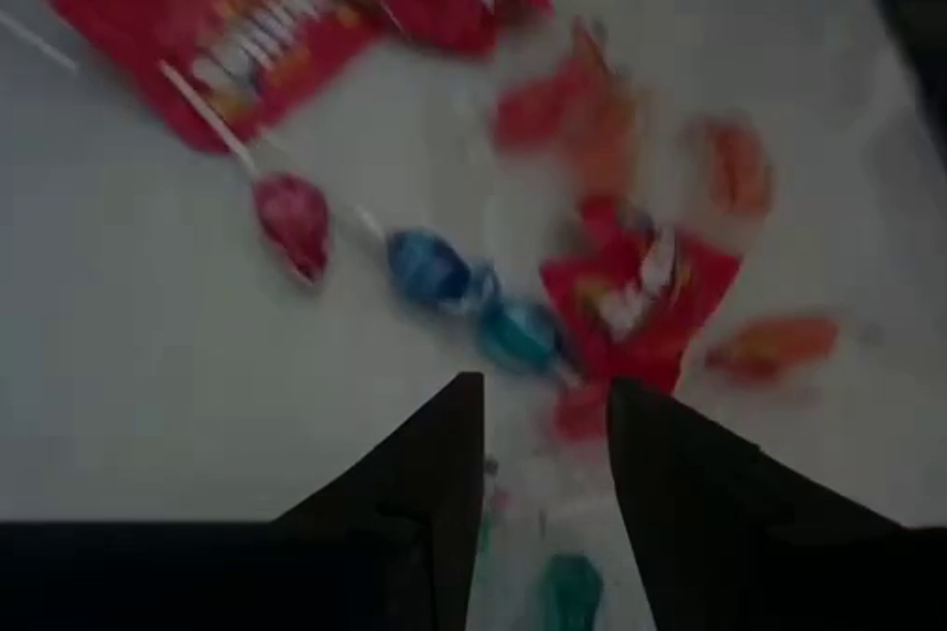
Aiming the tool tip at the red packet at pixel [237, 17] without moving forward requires 97mm to the left and 74mm up.
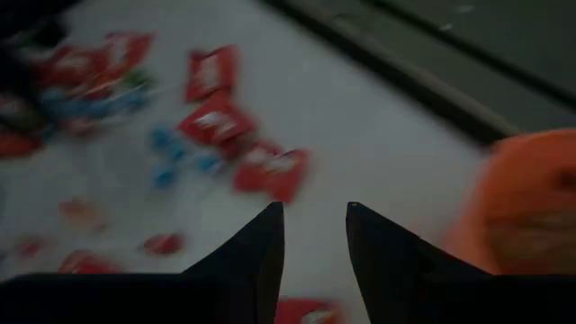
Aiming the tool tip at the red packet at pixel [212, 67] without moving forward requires 115mm to the left and 38mm up.
